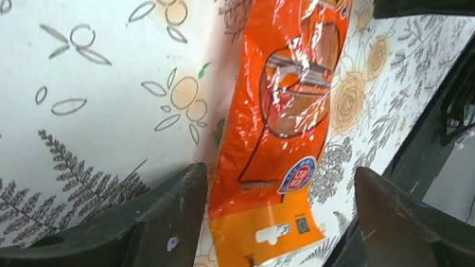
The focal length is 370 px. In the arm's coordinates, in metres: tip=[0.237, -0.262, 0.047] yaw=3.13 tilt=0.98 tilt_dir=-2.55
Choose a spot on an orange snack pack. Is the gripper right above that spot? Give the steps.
Orange snack pack: at (276, 126)
Going straight down, the gripper lands at: (259, 165)
Gap right in the picture ≈ 0.009 m
Gap up in the picture ≈ 0.016 m
Picture right, in the arm's axes = (cos(yaw), sin(yaw)) = (cos(3.13), sin(3.13)) = (-1.000, 0.012)
Picture up, in the arm's axes = (-sin(yaw), cos(yaw)) = (-0.012, -1.000)
Move = gap right × picture right + gap up × picture up = 0.009 × (-1.000, 0.012) + 0.016 × (-0.012, -1.000) = (-0.009, -0.016) m
Target = tip + move = (0.237, -0.262) + (-0.009, -0.016) = (0.228, -0.278) m
Distance to move = √((-0.009)² + (-0.016)²) = 0.018 m
Lined up (within 0.02 m)? 0.018 < 0.02, so yes
